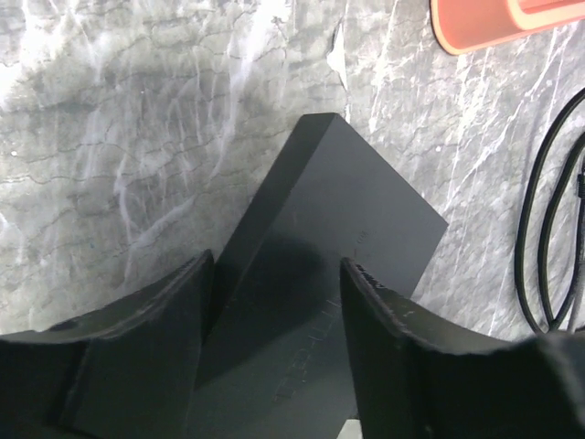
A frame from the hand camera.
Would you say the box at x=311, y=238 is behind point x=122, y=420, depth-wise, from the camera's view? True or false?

true

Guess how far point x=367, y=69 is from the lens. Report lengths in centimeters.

Close to 17.7cm.

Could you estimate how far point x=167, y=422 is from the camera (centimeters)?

The depth is 9.5cm.

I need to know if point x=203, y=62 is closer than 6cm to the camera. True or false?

false

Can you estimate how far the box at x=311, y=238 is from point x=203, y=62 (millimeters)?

~80mm

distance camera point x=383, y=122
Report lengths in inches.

Estimated at 7.4in.

